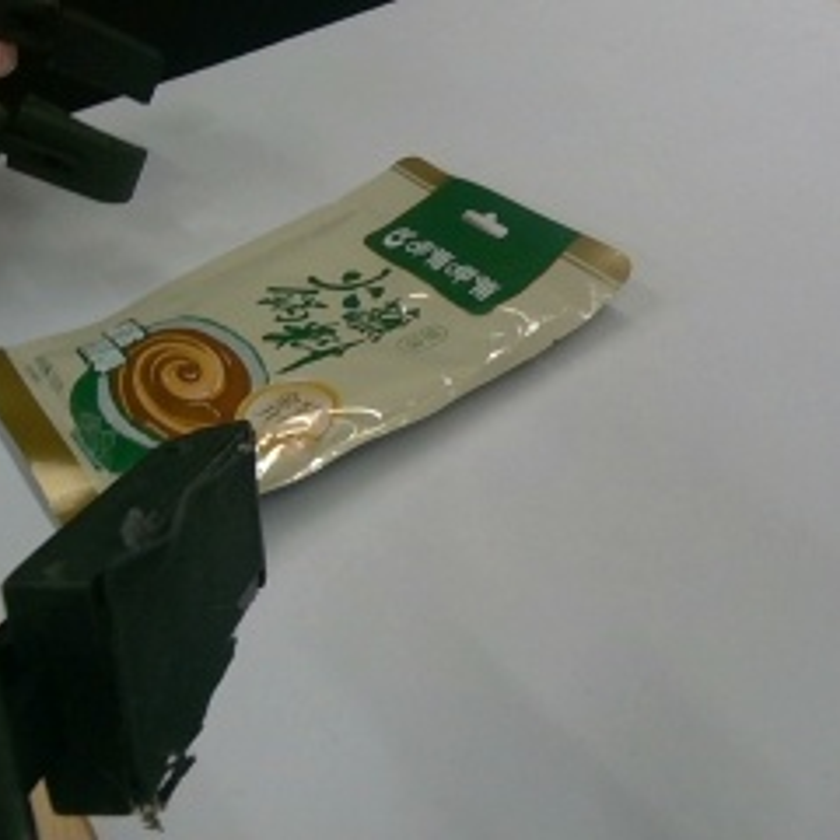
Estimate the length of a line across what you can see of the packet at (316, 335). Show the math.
Actual span ≈ 18.3 cm
Opposite edges: (34, 465), (558, 225)
Span in pixels = √((558 − 34)² + (465 − 225)²) = 576 px
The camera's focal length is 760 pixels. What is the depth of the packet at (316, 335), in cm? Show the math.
Distance from the camera = focal length × actual span / span in pixels = 760 × 18.3 / 576 = 24.1 cm
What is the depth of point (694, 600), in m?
0.188
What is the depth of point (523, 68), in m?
0.395
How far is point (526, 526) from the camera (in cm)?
20.4
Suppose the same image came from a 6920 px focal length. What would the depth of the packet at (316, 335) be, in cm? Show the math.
Distance from the camera = focal length × actual span / span in pixels = 6920 × 18.3 / 576 = 219.9 cm
